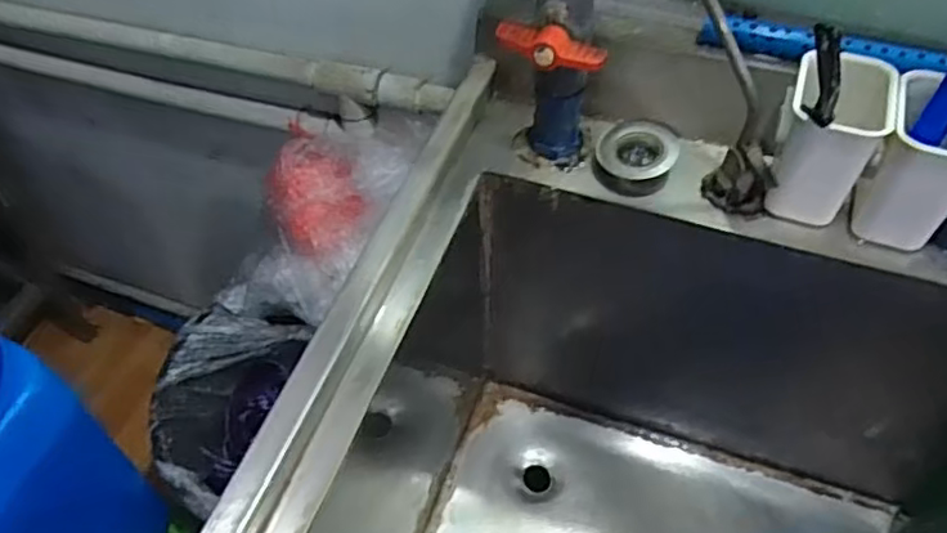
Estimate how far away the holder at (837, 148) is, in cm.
61.2
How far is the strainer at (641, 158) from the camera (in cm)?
67.6
